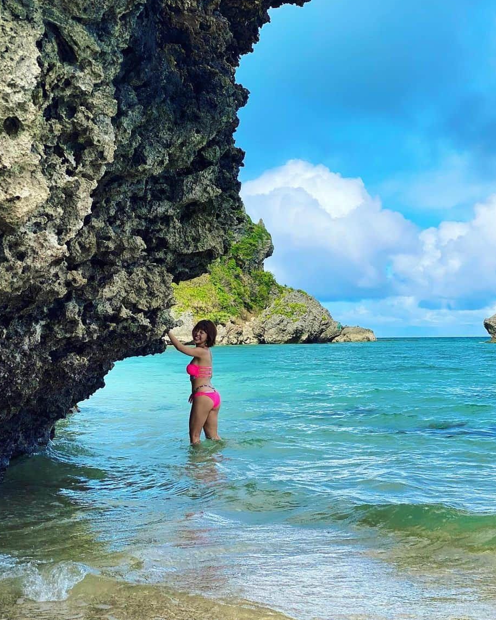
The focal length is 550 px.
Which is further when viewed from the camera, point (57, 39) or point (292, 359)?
point (292, 359)

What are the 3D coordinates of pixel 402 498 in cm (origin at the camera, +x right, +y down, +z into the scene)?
(193, 235, 683)

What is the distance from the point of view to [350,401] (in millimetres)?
18282

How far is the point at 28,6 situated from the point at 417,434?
1092 centimetres

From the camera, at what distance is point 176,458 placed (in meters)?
9.45

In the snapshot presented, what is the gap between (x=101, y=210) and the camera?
5.62 meters

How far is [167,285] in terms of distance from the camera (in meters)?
6.68

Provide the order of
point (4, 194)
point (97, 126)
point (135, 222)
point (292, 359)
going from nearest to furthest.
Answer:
1. point (4, 194)
2. point (97, 126)
3. point (135, 222)
4. point (292, 359)

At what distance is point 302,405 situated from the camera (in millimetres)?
17424

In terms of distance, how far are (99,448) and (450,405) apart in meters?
11.2

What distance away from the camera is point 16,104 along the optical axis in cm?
373

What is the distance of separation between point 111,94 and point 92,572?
3.94 meters

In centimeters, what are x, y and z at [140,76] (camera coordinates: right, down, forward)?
(-108, -235, 551)

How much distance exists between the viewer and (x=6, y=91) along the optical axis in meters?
3.64

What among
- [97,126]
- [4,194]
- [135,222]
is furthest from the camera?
[135,222]

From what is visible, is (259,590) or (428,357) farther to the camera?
(428,357)

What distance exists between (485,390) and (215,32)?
62.7 feet

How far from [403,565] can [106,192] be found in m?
4.49

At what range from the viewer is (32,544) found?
16.2ft

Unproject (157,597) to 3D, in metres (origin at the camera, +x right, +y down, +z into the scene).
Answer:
(-0.63, 1.99, 3.80)

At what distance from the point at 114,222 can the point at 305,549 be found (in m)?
3.78

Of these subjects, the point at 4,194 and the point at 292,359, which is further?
the point at 292,359

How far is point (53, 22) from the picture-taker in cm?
421
